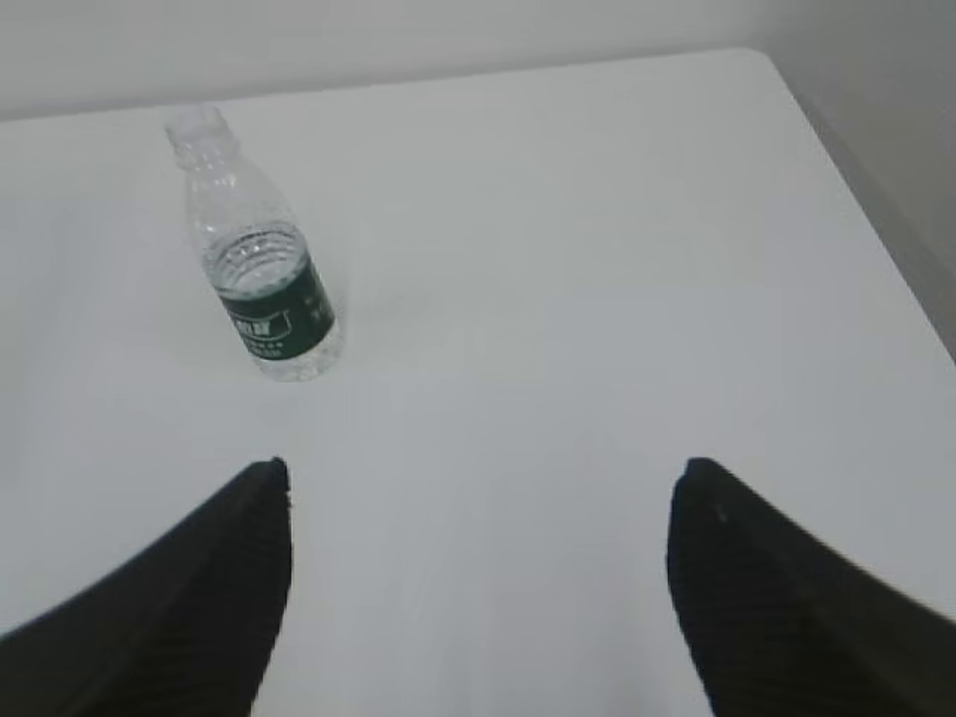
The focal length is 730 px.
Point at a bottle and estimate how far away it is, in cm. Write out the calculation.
Pixel: (250, 245)
Opposite edges: (201, 265), (295, 221)
Span in the image = √((295 − 201)² + (265 − 221)²) = 104 px
Real span ≈ 5.4 cm
Depth = focal length × real span / span in the image = 730 × 5.4 / 104 = 37.9 cm
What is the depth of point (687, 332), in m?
0.470
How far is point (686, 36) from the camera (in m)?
0.707
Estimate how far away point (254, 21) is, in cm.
68.3
